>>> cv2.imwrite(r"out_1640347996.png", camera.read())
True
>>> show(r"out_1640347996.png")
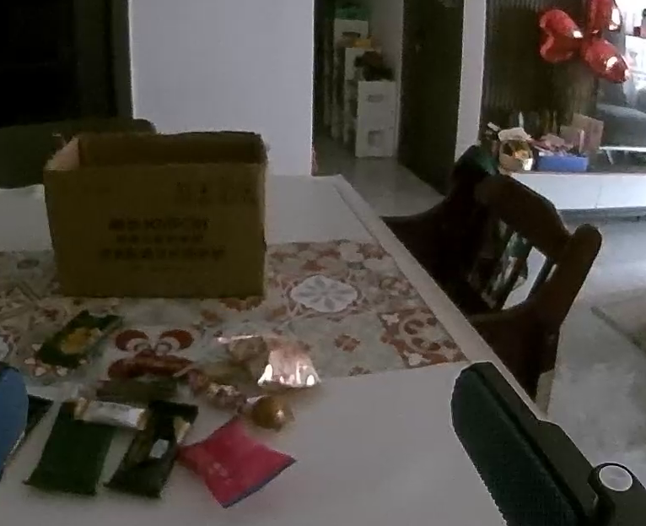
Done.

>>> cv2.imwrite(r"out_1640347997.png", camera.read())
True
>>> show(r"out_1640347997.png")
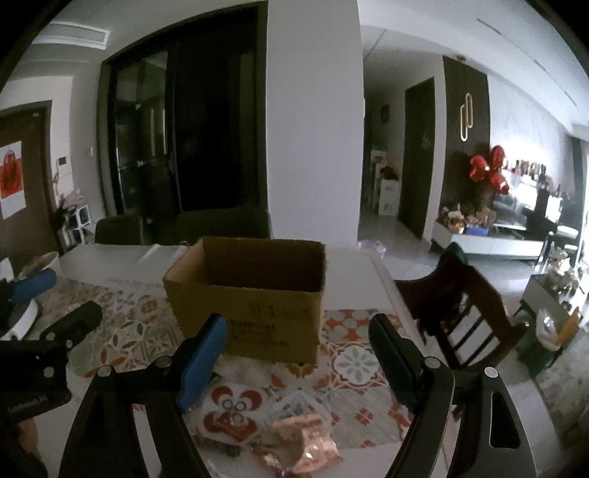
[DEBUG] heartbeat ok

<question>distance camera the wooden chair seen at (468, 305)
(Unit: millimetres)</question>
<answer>438</answer>
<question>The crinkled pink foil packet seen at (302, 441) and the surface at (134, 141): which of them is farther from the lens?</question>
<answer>surface at (134, 141)</answer>
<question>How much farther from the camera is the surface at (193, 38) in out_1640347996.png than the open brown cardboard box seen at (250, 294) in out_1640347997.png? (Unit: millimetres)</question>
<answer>1217</answer>
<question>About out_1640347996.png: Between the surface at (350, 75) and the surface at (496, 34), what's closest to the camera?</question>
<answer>surface at (496, 34)</answer>
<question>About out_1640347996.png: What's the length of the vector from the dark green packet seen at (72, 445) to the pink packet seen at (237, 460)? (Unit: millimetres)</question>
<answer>122</answer>
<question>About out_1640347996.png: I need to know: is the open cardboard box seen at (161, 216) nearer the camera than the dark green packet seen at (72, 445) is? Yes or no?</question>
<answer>no</answer>
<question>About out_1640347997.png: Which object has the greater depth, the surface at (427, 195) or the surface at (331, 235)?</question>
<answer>surface at (427, 195)</answer>
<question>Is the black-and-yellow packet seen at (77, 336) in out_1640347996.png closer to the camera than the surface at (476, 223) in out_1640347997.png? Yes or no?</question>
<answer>yes</answer>
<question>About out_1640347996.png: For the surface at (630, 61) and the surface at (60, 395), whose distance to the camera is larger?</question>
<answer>surface at (630, 61)</answer>
